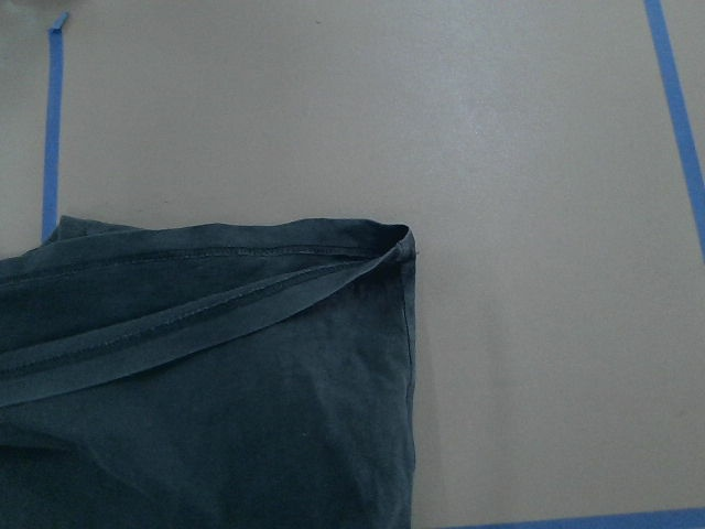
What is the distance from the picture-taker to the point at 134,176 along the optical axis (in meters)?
0.333

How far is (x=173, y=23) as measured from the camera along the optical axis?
13.95 inches

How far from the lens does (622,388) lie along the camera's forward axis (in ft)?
0.918

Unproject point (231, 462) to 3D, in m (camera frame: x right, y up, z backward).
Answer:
(-0.067, -0.109, -0.279)

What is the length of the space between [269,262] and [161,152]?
0.109 meters

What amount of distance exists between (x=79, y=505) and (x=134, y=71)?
275 mm

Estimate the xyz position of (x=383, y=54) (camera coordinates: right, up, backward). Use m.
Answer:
(0.020, 0.137, -0.336)

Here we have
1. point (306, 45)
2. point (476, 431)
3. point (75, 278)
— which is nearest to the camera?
point (476, 431)

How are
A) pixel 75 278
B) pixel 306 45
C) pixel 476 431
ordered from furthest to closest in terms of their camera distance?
1. pixel 306 45
2. pixel 75 278
3. pixel 476 431

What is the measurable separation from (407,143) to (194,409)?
0.203 metres

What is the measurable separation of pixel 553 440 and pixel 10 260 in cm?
34.5

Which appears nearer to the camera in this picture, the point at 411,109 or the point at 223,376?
the point at 223,376

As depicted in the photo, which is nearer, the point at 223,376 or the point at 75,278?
the point at 223,376

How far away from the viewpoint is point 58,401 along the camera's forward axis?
293 millimetres

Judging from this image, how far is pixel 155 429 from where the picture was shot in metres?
0.286

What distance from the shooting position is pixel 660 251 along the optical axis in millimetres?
294

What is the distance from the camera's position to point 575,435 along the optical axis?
0.908ft

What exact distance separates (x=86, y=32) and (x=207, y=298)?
217 millimetres

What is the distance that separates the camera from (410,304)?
29.5 centimetres

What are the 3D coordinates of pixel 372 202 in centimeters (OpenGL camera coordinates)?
(1.2, 3.8, -31.6)

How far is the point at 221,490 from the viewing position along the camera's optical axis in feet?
0.905

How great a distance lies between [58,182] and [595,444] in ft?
1.196

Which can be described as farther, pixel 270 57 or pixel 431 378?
pixel 270 57
